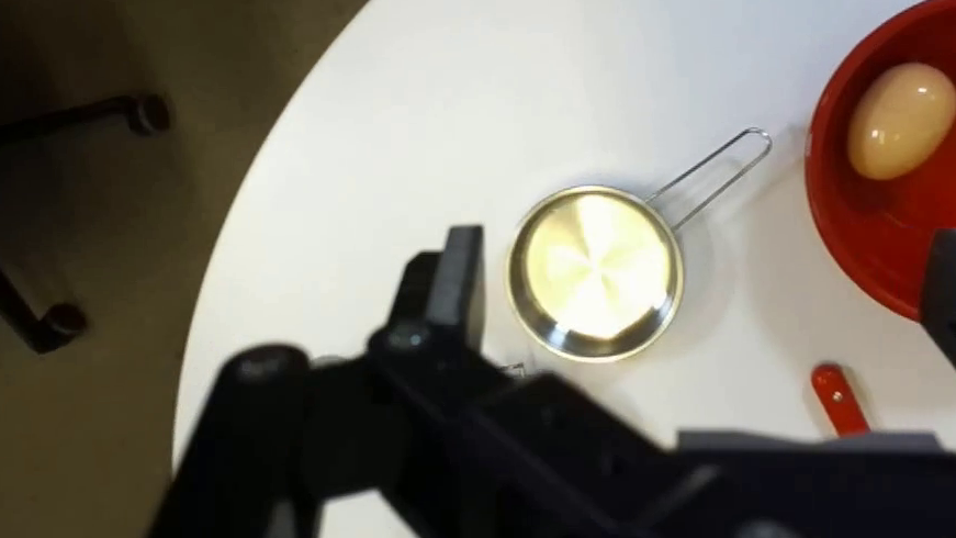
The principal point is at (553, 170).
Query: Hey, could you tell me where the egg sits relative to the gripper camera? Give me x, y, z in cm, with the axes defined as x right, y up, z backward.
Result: (18.1, 2.6, -41.6)
